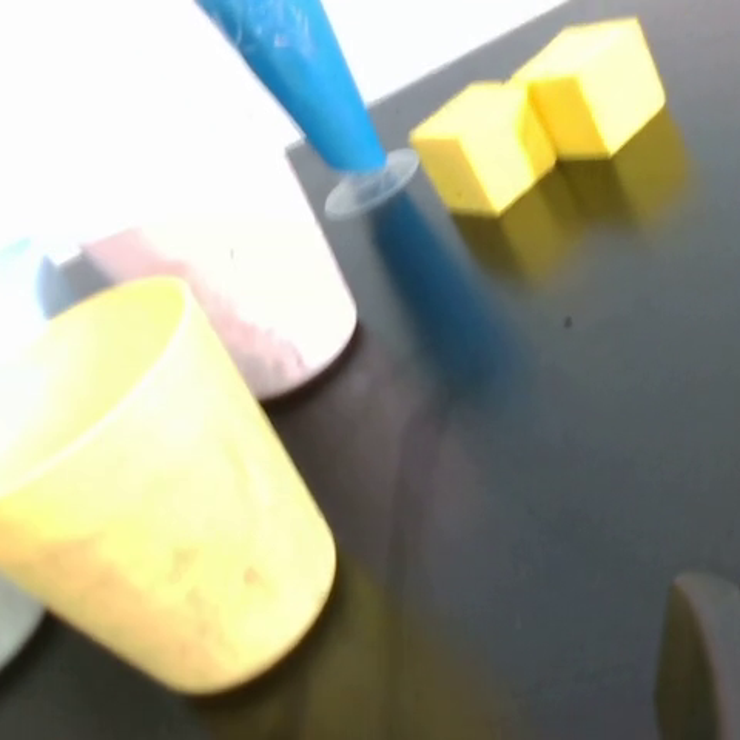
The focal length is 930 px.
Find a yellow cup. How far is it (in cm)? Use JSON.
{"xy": [111, 469], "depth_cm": 18.9}
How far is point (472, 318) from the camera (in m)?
0.32
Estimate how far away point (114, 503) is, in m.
0.19
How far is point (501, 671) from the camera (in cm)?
19.3
